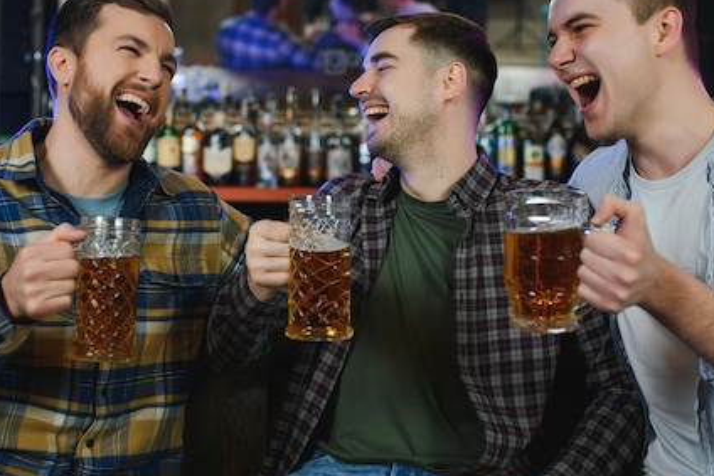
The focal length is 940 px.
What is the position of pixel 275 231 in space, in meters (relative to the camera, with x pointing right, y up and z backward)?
(-0.14, 0.01, -1.64)

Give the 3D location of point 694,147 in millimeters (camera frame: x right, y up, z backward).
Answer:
(655, 176, -1823)

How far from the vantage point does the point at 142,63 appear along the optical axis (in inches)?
79.7

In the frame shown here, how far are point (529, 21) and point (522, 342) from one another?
10.3 feet

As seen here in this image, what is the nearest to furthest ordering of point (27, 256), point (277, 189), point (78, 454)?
point (27, 256)
point (78, 454)
point (277, 189)

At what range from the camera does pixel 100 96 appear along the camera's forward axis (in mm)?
1978

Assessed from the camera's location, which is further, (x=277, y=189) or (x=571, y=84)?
(x=277, y=189)

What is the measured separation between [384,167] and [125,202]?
2.11 feet

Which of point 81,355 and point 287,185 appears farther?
point 287,185

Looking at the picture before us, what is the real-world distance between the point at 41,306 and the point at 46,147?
2.12 feet

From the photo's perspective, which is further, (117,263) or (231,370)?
(231,370)

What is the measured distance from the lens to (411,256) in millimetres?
1999

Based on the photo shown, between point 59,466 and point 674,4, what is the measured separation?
1.50m

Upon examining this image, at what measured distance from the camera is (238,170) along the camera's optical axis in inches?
176

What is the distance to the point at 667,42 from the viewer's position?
1.88 m

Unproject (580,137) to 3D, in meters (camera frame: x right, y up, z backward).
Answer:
(1.07, 0.48, -4.50)

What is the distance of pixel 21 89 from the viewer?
4704mm

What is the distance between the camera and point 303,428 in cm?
188

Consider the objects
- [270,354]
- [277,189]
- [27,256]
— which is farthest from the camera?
[277,189]

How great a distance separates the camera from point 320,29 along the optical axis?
462 centimetres

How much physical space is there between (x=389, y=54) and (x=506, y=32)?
8.24 ft

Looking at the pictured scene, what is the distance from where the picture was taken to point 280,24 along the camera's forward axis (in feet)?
15.1

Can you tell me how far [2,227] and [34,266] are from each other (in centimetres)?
39
